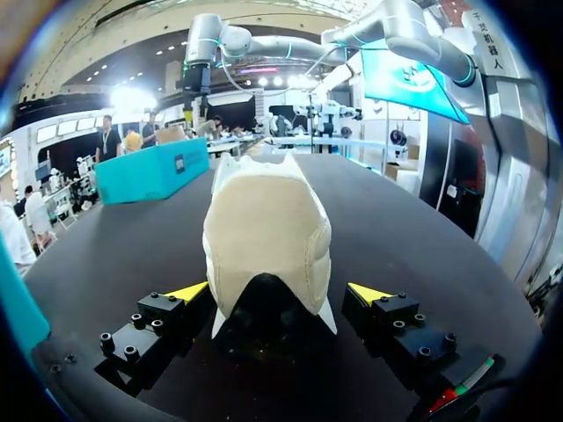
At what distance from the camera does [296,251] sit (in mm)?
75

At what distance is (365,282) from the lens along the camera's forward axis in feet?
0.549

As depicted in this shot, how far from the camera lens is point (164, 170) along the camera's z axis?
40.1cm

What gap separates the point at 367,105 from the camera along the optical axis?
12.313 ft

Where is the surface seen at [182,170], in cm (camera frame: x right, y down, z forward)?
(-29.1, -13.4, 49.4)

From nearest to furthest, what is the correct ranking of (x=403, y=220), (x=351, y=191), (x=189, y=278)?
(x=189, y=278)
(x=403, y=220)
(x=351, y=191)

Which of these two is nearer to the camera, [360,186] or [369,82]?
[360,186]

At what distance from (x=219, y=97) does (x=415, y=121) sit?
579.7 centimetres

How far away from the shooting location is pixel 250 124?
5.566 metres

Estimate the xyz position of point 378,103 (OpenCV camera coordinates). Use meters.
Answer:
(2.271, -2.575, 3.253)

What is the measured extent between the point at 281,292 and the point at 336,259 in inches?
5.94

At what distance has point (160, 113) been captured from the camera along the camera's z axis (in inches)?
164.91

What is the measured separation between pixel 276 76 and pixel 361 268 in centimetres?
641.8

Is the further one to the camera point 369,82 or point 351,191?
point 369,82

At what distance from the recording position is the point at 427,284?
148mm

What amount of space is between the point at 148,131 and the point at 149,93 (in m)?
2.558

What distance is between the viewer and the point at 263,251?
0.072 meters
